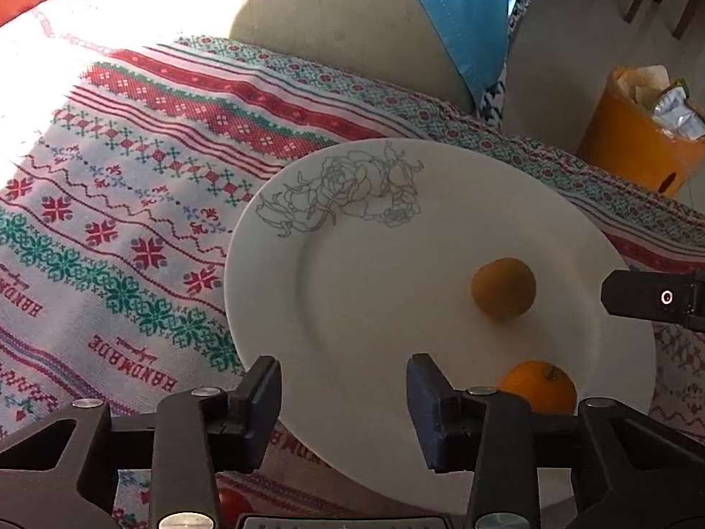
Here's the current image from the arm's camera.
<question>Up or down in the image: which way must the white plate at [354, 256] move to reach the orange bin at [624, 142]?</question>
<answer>Up.</answer>
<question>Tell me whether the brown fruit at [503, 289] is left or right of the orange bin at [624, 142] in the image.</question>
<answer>Left.</answer>
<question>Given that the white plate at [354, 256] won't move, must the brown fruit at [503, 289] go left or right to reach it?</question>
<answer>Left.</answer>
